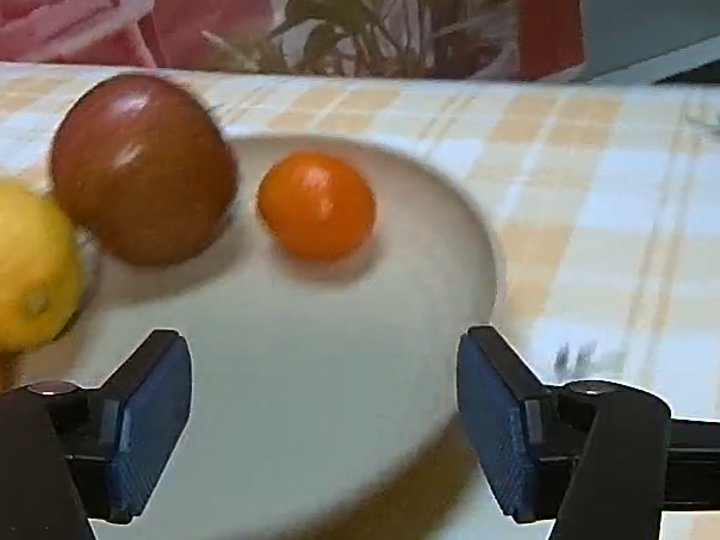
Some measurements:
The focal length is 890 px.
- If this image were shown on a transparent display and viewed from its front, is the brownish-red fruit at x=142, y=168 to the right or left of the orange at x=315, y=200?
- left
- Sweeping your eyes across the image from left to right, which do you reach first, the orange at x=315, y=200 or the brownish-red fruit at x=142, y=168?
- the brownish-red fruit
